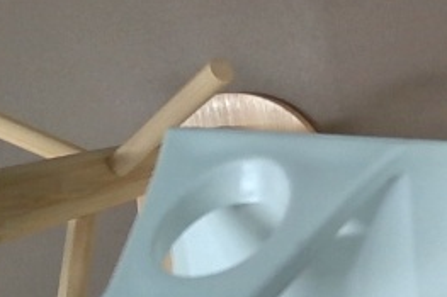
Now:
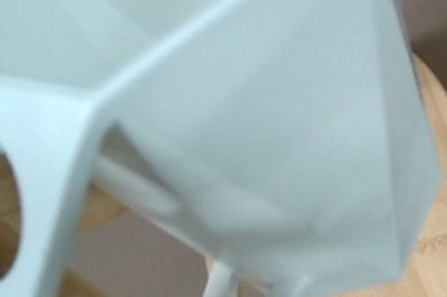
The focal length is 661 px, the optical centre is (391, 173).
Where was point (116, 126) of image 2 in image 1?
moved
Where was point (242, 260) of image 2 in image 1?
moved
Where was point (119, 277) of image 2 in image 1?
[20, 255]
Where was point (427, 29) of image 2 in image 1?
[332, 116]
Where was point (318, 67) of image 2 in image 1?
moved
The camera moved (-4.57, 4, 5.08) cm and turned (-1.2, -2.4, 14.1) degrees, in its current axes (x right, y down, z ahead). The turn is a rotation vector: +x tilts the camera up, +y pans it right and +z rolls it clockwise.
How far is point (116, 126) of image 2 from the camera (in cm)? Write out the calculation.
Match in image 1: it moved, so can't triangulate
Estimated depth ≈ 8.8 cm
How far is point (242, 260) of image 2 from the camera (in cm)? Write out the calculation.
Match in image 1: it moved, so can't triangulate
Estimated depth ≈ 13.6 cm
